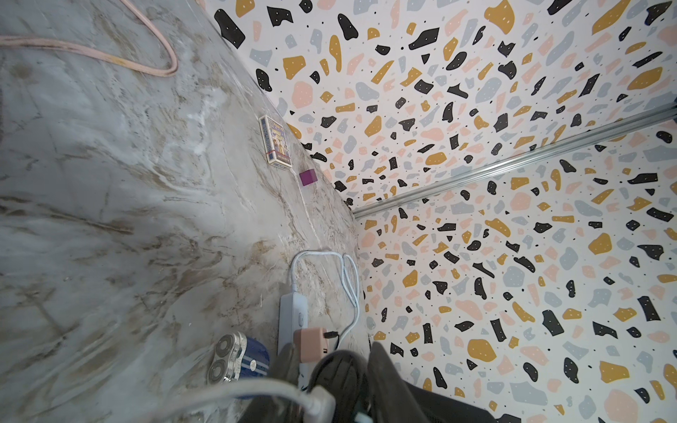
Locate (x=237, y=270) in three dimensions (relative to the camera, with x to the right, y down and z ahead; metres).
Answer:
(-0.128, 0.062, 0.315)

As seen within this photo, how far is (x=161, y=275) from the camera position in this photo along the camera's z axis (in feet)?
0.74

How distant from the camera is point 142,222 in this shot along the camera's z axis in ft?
0.73

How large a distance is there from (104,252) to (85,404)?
0.10 metres

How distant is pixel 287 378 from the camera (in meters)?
0.08

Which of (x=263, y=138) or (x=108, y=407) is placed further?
(x=263, y=138)

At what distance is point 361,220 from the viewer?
3.132ft

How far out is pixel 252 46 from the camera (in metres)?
0.46

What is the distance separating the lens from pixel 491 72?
0.55m

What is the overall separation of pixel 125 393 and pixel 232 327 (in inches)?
4.35

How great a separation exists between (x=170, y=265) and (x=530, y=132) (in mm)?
931

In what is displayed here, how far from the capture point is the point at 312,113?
0.59 m

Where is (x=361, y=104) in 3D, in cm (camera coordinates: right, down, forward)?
(6.6, -26.5, 58.3)

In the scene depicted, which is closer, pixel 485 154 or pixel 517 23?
pixel 517 23

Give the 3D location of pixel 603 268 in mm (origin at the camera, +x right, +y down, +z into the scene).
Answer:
(683, 114, 599)

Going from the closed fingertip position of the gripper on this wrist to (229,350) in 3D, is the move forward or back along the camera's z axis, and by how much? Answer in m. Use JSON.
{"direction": "forward", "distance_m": 0.148}

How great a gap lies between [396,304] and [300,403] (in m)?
0.76

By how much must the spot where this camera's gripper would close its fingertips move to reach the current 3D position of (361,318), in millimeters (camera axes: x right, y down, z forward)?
(79, 218, 596)

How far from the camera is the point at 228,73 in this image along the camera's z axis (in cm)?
40.2

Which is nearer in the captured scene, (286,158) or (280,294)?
(280,294)

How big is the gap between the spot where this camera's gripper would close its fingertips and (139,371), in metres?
0.20

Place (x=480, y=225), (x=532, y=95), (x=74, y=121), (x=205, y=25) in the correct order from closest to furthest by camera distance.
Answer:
(x=74, y=121) → (x=205, y=25) → (x=532, y=95) → (x=480, y=225)

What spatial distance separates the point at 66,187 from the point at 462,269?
2.729ft

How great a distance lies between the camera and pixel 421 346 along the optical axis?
69.7 centimetres

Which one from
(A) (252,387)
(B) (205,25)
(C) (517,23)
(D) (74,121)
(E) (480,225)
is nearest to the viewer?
(A) (252,387)

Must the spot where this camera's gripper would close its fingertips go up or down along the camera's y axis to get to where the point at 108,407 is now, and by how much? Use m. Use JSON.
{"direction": "down", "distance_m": 0.077}

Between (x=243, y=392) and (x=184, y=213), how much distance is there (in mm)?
244
